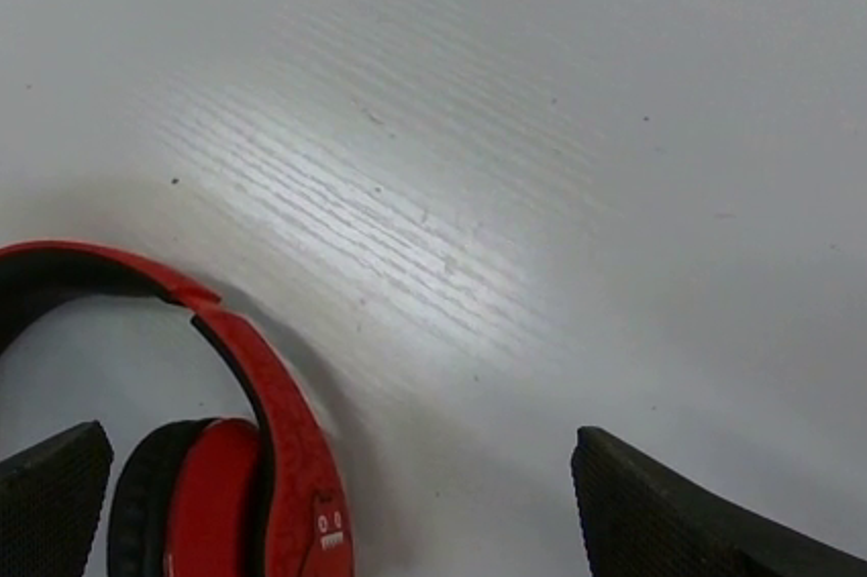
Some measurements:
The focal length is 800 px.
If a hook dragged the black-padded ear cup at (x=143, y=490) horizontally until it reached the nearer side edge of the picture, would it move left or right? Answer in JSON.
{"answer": "left"}

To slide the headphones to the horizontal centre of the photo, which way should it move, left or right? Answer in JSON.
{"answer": "right"}

